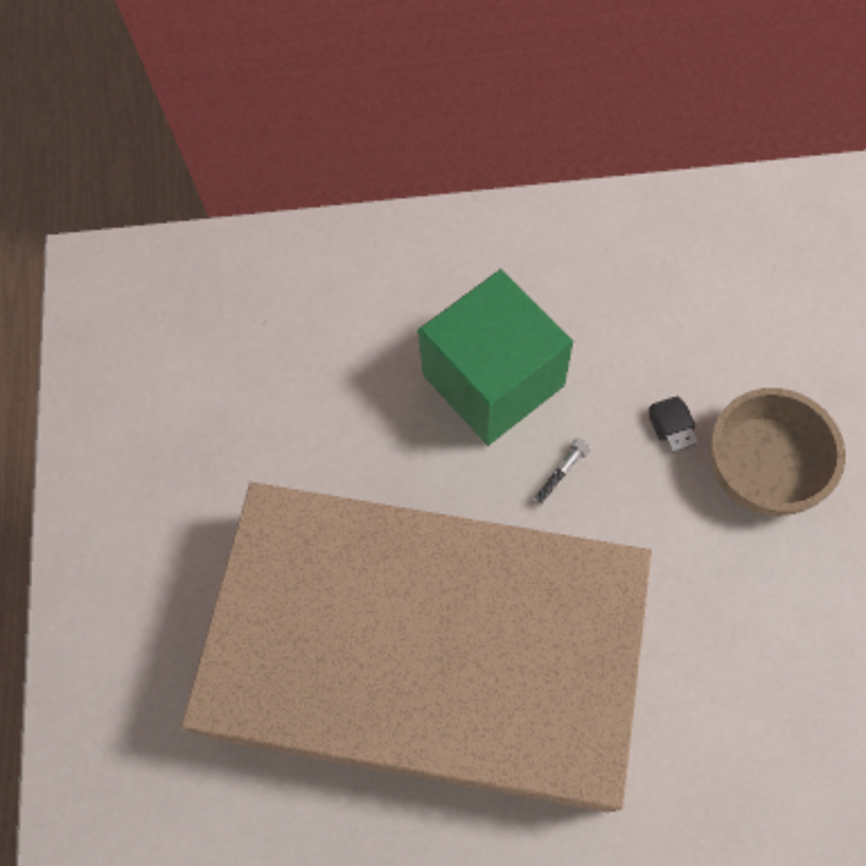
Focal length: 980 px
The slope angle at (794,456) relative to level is 0°.
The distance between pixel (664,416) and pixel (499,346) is 0.099 metres.
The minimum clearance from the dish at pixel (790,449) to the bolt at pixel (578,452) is 0.060 metres.
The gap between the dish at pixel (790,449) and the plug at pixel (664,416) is 0.007 metres.
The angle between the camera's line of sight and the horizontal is 67°.
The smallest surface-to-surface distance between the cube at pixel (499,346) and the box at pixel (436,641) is 0.055 metres.
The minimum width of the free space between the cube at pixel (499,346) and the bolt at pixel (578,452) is 0.027 metres.
